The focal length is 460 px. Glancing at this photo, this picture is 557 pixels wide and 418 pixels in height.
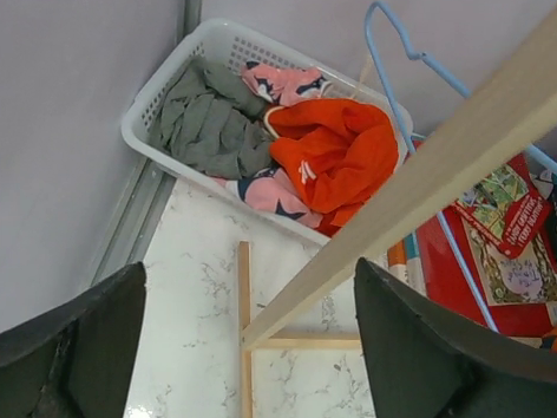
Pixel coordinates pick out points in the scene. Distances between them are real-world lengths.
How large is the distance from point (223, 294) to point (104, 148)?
0.244m

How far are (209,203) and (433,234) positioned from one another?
330mm

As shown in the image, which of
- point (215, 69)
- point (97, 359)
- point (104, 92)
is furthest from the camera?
point (215, 69)

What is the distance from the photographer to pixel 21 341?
0.267 feet

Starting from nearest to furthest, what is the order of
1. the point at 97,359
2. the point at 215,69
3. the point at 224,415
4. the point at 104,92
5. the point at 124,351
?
the point at 97,359 < the point at 124,351 < the point at 104,92 < the point at 224,415 < the point at 215,69

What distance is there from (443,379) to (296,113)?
1.864 ft

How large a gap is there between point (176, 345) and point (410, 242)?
0.356 metres

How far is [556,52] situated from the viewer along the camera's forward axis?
0.456ft

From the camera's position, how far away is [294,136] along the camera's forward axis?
2.138ft

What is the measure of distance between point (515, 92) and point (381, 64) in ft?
1.723

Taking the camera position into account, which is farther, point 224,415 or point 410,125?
point 410,125

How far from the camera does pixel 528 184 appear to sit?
2.453ft

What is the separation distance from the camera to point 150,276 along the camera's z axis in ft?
1.998

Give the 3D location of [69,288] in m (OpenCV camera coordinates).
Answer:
(-0.264, 0.100, 0.566)

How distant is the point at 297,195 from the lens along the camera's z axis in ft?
1.894

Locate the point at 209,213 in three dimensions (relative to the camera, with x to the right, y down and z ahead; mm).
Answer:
(-100, 6, 666)

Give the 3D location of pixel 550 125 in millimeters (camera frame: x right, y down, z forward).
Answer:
(87, -27, 152)

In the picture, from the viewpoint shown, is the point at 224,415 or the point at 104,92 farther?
the point at 224,415

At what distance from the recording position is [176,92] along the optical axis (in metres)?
0.630

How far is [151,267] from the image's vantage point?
2.015 ft

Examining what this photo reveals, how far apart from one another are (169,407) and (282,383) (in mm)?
143

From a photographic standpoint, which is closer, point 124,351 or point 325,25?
point 124,351

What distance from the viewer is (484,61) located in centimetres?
66.8
